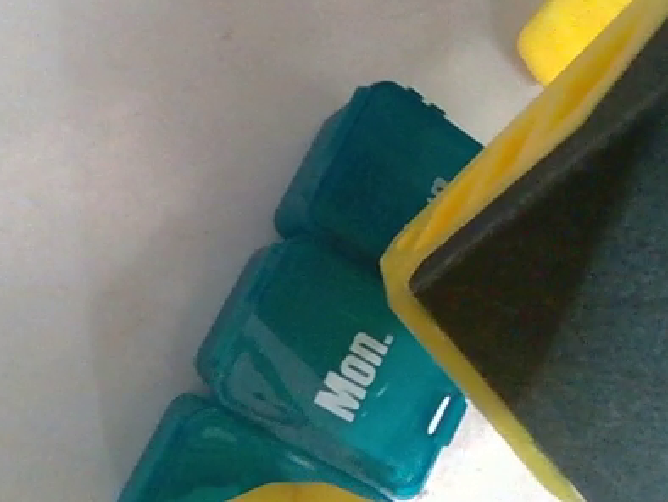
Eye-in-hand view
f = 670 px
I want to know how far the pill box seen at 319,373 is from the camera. Somewhere near 9.9 centimetres.
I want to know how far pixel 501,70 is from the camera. Somewhere near 14.3 centimetres.
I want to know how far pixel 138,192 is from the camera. Somewhere near 11.3 centimetres.
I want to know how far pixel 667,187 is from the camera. Somewhere near 4.4 centimetres.
